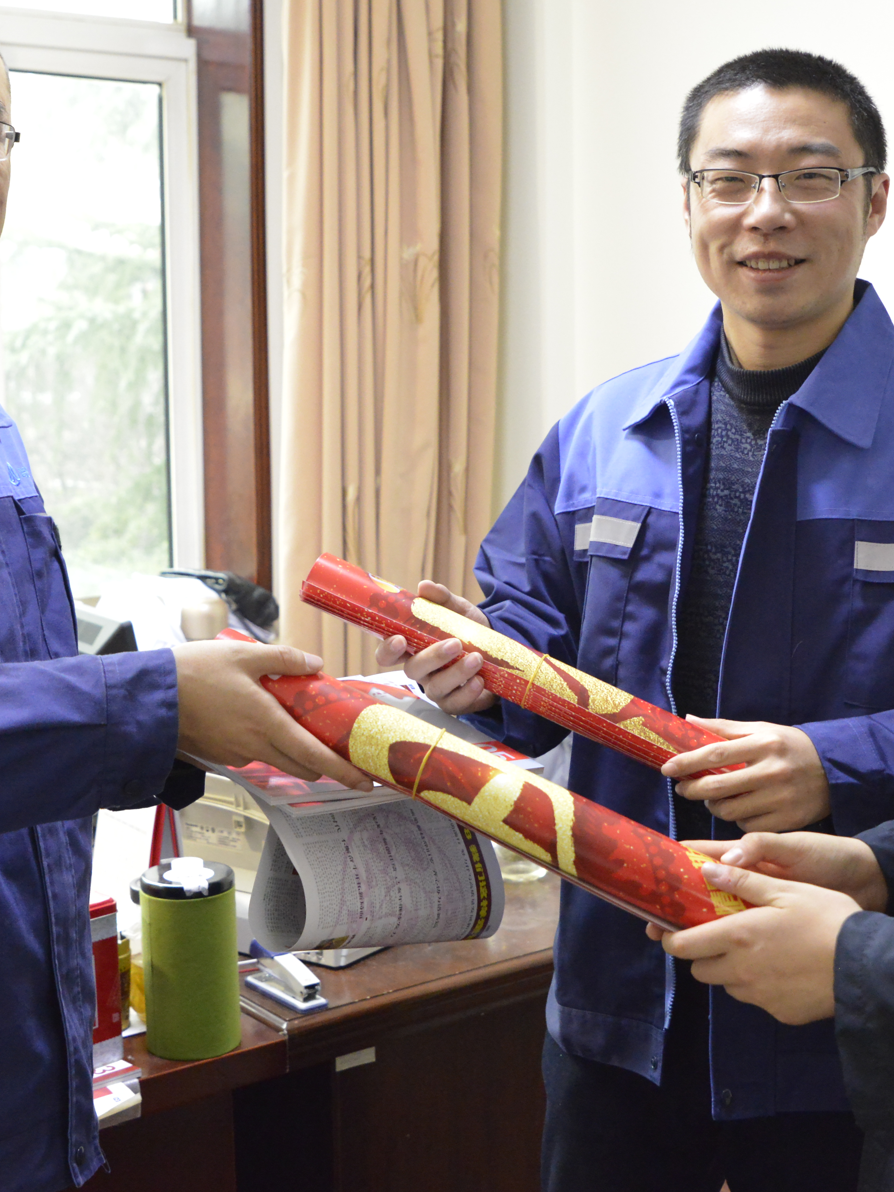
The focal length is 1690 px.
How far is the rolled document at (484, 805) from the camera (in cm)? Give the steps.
Edges: (273, 677), (725, 912)
True size ≈ 31.7 cm
Apparent size = √((725 - 273)² + (912 - 677)²) = 509 px
Depth = focal length · true size / apparent size = 1690 · 31.7 / 509 = 105.3 cm
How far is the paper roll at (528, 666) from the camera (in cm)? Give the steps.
Edges: (305, 576), (685, 749)
True size ≈ 31.7 cm
Apparent size = √((685 - 305)² + (749 - 576)²) = 418 px
Depth = focal length · true size / apparent size = 1690 · 31.7 / 418 = 128.2 cm
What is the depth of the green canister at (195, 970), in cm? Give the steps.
Edges: (185, 856), (196, 1060)
True size ≈ 19.5 cm
Apparent size = √((196 - 185)² + (1060 - 856)²) = 204 px
Depth = focal length · true size / apparent size = 1690 · 19.5 / 204 = 161.5 cm
